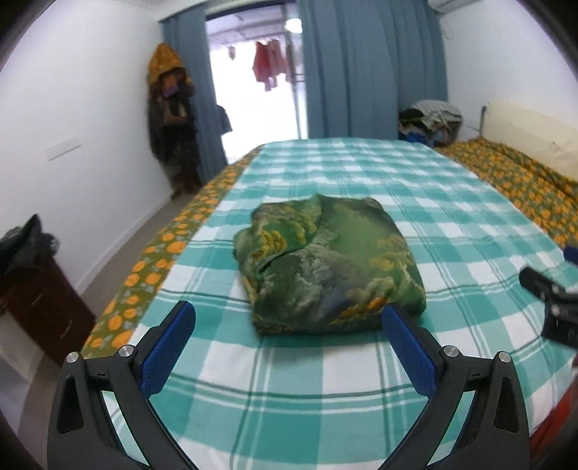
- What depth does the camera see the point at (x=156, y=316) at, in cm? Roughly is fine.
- 32 centimetres or so.
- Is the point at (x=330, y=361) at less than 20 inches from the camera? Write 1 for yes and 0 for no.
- 1
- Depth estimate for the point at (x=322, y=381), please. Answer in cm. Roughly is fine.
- 22 centimetres, roughly.
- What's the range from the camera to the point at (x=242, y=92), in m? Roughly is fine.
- Roughly 1.74 metres from the viewpoint.
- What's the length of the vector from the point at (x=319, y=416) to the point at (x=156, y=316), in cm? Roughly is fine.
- Around 29 centimetres, point to point.
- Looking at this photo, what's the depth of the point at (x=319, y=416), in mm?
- Maybe 184 millimetres.
